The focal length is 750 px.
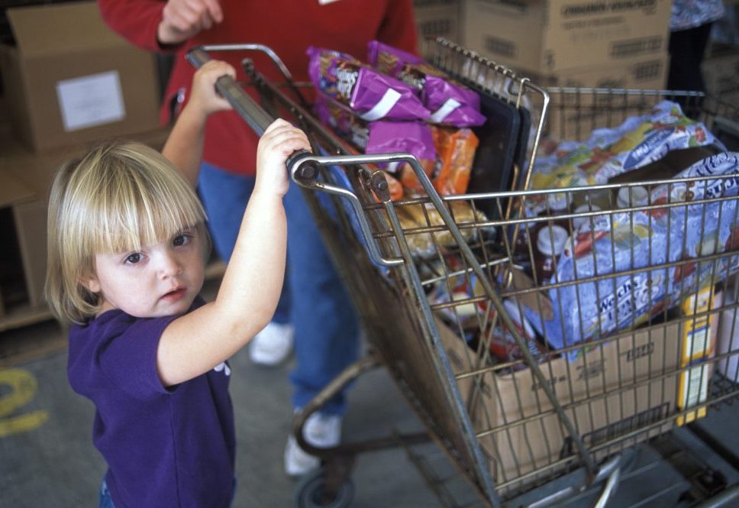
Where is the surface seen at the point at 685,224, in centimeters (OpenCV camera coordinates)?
(51, -5, 120)

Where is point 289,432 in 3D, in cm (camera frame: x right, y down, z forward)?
(-22, 50, 211)

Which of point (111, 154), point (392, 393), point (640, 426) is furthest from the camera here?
point (392, 393)

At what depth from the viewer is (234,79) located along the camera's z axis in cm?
130

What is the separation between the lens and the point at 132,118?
253 centimetres

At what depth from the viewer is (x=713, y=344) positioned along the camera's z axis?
1371 mm

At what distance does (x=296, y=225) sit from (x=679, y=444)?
987mm

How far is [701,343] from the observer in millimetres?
1339

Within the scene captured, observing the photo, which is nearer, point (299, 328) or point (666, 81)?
point (299, 328)

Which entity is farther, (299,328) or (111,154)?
(299,328)

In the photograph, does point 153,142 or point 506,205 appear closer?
point 506,205

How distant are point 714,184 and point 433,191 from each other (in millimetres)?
577

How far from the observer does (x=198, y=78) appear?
1365mm

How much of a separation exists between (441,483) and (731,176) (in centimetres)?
90

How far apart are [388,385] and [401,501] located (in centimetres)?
50

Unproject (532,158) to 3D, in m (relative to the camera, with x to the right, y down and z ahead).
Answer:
(0.24, -0.14, 1.12)

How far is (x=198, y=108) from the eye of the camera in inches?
55.0

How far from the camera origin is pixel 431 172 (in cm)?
130

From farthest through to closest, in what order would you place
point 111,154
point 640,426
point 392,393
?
point 392,393
point 640,426
point 111,154

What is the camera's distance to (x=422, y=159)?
1266 millimetres

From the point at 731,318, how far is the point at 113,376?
3.54 ft

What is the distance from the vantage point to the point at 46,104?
7.72 feet

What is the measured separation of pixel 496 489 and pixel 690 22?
1.76m
